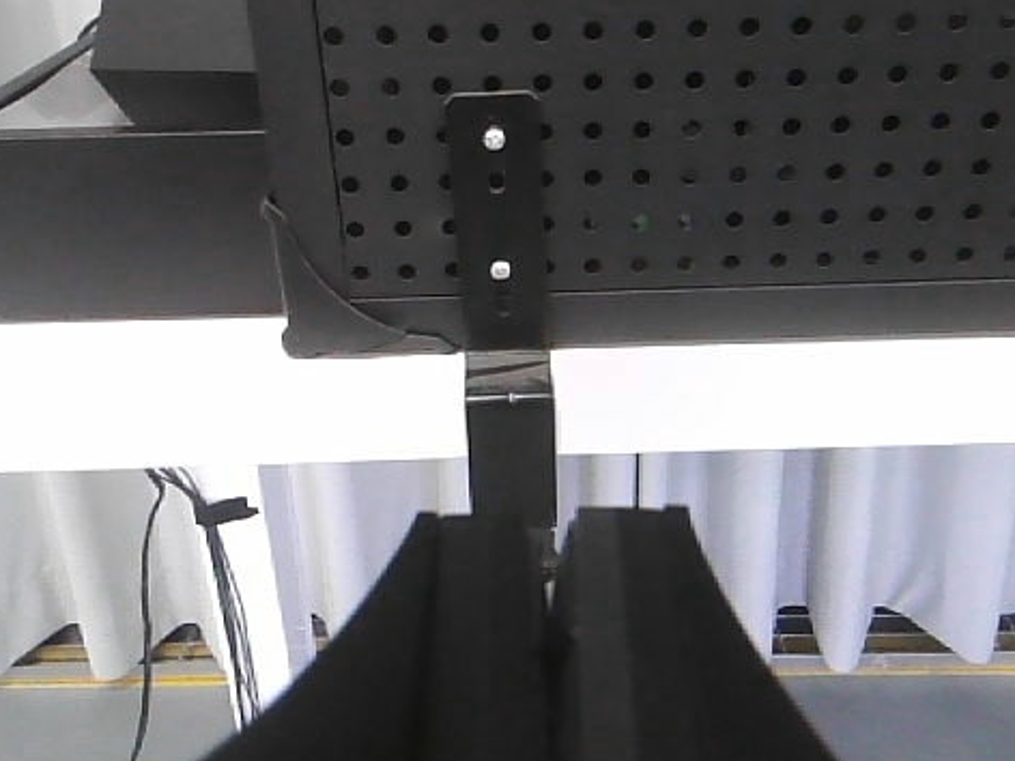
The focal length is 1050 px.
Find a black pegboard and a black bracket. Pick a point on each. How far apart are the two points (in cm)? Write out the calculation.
Black pegboard: pixel (915, 63), depth ≈ 33.2 cm
Black bracket: pixel (491, 127), depth ≈ 33.6 cm
Offset across the image ≈ 13.4 cm
Depth offset = 33.6 − 33.2 = 0.4 cm
Distance = √(offset across the image² + depth offset²) = √(13.4² + 0.4²) = 13.4 cm
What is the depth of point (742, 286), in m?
0.369
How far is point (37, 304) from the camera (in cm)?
40.0
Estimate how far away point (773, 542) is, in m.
1.276
